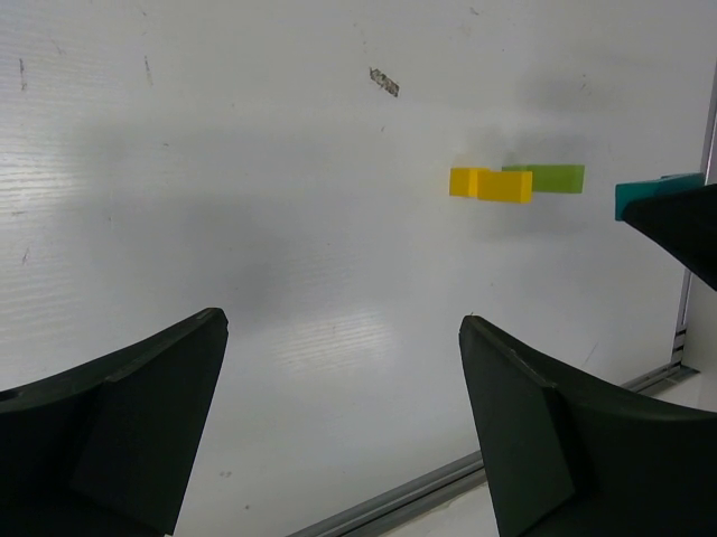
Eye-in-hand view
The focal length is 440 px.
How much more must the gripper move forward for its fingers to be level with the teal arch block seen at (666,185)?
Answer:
roughly 5.7 inches
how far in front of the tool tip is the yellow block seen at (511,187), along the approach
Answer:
roughly 7.9 inches
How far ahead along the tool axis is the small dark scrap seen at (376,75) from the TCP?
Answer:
roughly 10.2 inches
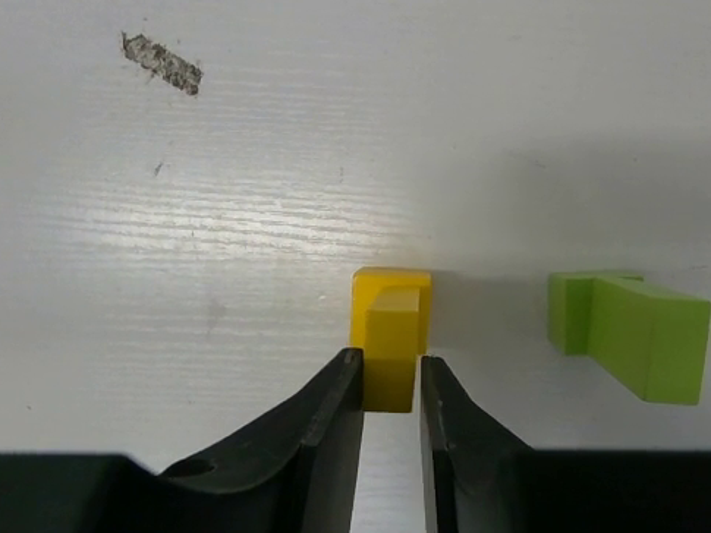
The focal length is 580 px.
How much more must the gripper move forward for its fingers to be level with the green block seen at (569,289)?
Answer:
roughly 1.5 inches
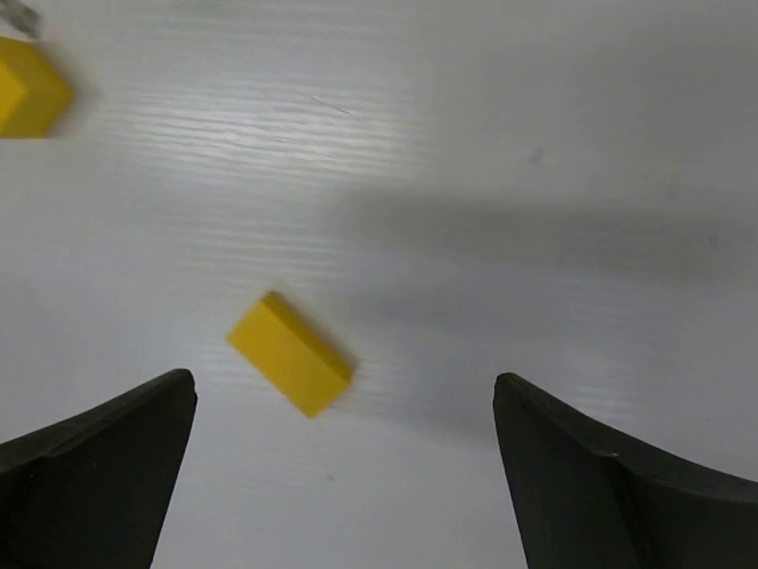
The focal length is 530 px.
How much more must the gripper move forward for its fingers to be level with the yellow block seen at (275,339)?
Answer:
roughly 1.8 inches
